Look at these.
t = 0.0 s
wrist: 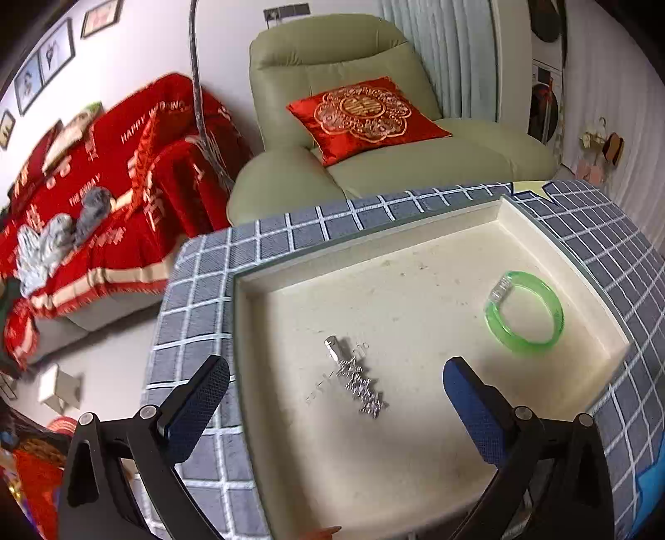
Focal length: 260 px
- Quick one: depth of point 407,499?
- That's 106 mm.
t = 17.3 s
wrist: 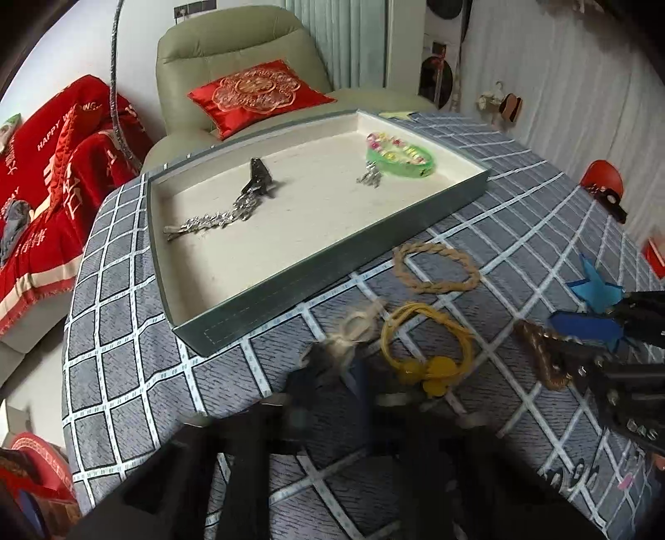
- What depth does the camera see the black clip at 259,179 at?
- The camera is 202 mm from the black clip at 259,179.
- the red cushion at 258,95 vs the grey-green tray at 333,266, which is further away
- It would be the red cushion.
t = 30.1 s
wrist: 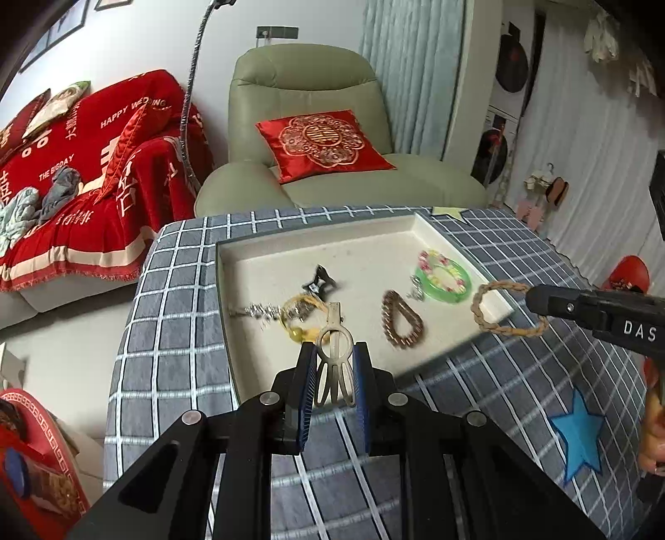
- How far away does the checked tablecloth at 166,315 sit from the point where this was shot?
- Around 226 mm.
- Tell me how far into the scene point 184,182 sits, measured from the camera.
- Around 630 mm.
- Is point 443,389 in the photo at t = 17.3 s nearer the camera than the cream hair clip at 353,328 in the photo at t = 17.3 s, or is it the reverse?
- Point 443,389 in the photo at t = 17.3 s is closer.
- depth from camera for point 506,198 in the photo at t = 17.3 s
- It's roughly 232 mm from the lens.
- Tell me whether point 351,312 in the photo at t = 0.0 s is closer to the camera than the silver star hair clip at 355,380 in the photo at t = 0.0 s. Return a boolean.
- False
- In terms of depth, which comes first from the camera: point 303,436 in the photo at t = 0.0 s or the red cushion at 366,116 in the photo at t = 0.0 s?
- That would be point 303,436 in the photo at t = 0.0 s.
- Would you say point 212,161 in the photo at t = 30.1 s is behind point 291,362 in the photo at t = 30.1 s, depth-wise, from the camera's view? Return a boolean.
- True
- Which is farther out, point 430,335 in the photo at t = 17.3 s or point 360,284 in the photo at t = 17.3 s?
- Point 360,284 in the photo at t = 17.3 s sits farther back.
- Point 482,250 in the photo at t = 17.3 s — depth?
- 179 mm.
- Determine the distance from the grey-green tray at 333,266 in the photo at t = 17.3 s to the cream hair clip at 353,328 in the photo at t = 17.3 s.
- Around 37 mm.
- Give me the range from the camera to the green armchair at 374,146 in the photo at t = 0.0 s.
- 631 mm from the camera.
